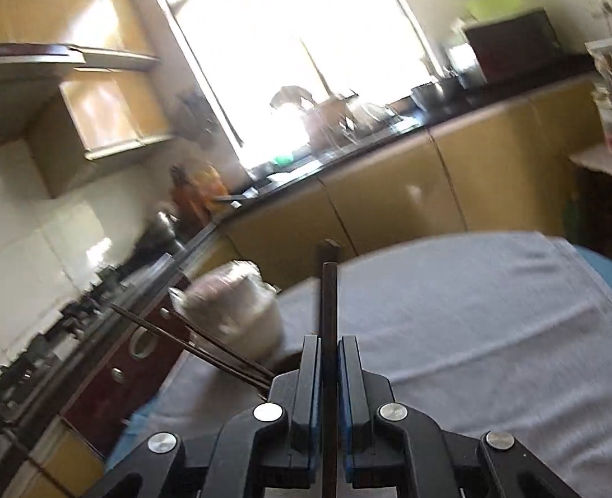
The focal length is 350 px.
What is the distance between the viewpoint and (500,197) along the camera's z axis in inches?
44.49

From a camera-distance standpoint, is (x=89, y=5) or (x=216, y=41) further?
(x=216, y=41)

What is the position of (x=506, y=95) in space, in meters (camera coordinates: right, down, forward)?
(0.713, -0.560, 1.001)

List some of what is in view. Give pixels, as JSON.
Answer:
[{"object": "chopstick", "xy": [328, 307]}]

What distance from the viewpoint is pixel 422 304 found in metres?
0.514

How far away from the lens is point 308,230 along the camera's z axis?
4.233 feet

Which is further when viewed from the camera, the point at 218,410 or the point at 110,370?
the point at 110,370

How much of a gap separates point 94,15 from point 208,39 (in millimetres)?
685

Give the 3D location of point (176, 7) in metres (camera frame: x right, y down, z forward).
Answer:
(-0.780, -1.413, 1.557)

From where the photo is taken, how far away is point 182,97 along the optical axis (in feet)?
5.569

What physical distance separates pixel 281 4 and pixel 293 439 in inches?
78.18

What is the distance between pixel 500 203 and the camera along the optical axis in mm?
1140

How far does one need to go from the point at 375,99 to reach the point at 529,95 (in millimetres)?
848

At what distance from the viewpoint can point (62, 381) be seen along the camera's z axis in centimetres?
50.1

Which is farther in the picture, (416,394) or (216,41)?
(216,41)

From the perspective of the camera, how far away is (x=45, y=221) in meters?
1.121

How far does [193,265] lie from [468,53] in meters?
1.342

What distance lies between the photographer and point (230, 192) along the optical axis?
1861 millimetres
